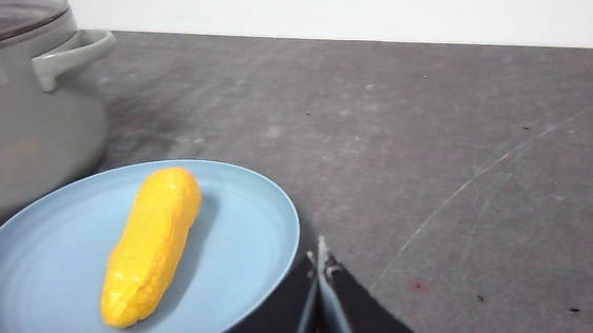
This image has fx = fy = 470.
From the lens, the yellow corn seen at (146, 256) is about 27.4 centimeters away.
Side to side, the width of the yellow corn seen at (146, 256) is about 3.6 centimeters.
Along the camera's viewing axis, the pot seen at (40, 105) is 32.9 centimeters out.
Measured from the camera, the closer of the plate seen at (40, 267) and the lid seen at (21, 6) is the plate.
